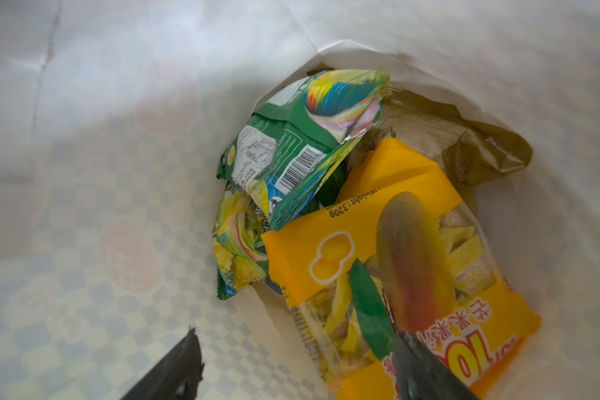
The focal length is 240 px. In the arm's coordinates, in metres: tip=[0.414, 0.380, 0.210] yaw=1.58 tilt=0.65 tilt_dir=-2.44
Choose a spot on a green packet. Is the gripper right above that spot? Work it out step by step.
Green packet: pixel (305, 130)
Going straight down, the gripper lands at: (343, 292)
Error right in the picture ≈ -0.025 m
Error up in the picture ≈ 0.101 m
Picture right, in the arm's axes = (cos(yaw), sin(yaw)) = (cos(1.58), sin(1.58)) = (-0.009, 1.000)
Picture up, in the arm's axes = (-sin(yaw), cos(yaw)) = (-1.000, -0.009)
Move = error right * picture right + error up * picture up = -0.025 * (-0.009, 1.000) + 0.101 * (-1.000, -0.009) = (-0.101, -0.026) m
Goal = tip + move = (0.414, 0.380) + (-0.101, -0.026) = (0.313, 0.354) m
Distance to move = sqrt((-0.101)^2 + (-0.026)^2) = 0.104 m
Lined up (within 0.02 m)? 0.104 >= 0.02, so no
